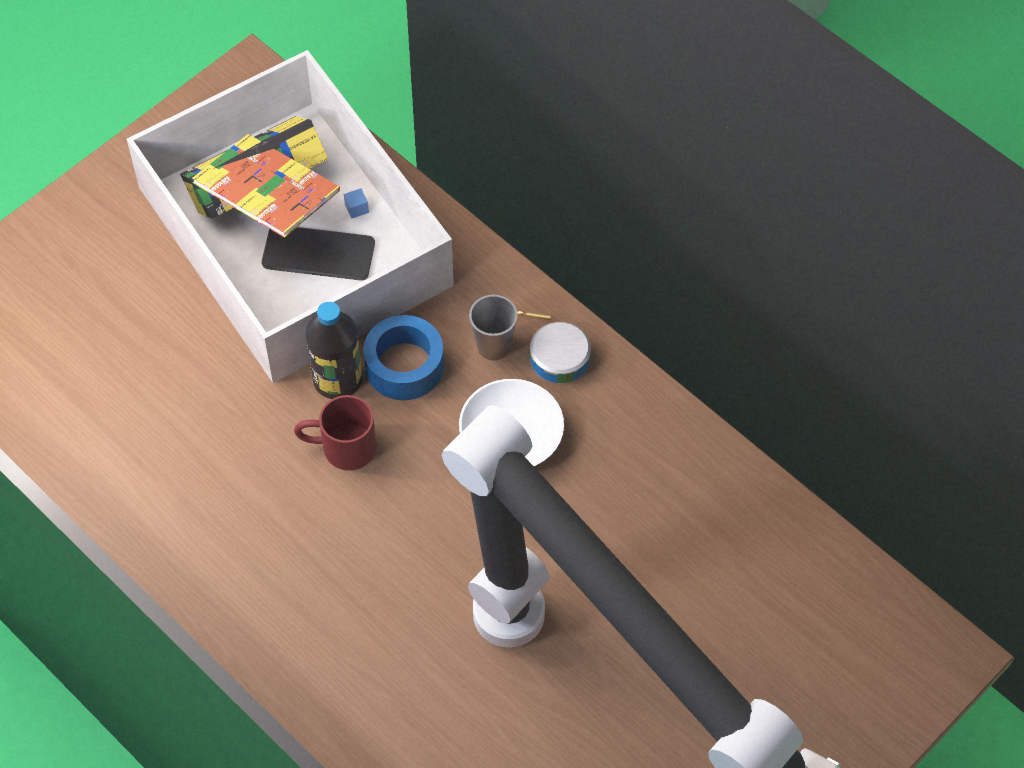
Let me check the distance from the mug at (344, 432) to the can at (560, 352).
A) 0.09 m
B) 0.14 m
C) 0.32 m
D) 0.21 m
C
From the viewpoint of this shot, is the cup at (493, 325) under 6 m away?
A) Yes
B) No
A
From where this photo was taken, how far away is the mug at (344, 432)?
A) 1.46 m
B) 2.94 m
B
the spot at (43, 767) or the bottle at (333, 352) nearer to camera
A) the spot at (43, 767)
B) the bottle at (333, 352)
B
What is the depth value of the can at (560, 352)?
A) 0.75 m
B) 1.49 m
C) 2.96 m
C
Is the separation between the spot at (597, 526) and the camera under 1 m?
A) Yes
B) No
B
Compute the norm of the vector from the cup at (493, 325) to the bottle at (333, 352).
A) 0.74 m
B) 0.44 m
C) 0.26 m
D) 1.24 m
C
